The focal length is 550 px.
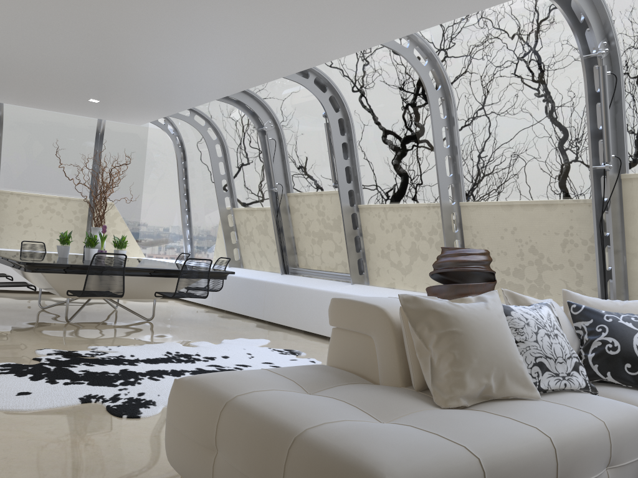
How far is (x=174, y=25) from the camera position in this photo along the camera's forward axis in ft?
15.3

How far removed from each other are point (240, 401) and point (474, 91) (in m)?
4.28

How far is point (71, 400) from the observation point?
3544mm

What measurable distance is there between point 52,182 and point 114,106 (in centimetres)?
283

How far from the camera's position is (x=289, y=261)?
8.17 m

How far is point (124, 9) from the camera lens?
14.5ft

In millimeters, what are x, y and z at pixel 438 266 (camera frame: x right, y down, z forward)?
(1047, 242, 4823)

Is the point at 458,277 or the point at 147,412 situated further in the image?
the point at 458,277

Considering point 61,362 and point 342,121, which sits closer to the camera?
point 61,362

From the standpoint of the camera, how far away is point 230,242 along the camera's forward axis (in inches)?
370

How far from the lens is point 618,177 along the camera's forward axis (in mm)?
4406

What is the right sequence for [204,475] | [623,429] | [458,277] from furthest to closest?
[458,277] → [623,429] → [204,475]

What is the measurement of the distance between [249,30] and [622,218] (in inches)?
138

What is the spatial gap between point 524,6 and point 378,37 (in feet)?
3.95

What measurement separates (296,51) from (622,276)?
11.3 ft

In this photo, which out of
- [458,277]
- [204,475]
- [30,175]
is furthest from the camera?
[30,175]

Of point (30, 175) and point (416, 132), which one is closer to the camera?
point (416, 132)

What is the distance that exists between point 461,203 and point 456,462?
168 inches

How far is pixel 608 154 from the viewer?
14.2ft

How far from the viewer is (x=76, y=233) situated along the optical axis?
396 inches

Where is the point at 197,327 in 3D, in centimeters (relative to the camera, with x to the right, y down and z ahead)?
(-157, 115, 713)

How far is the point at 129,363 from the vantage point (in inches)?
186

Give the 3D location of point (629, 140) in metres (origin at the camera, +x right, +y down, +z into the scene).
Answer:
(2.51, -0.80, 4.46)
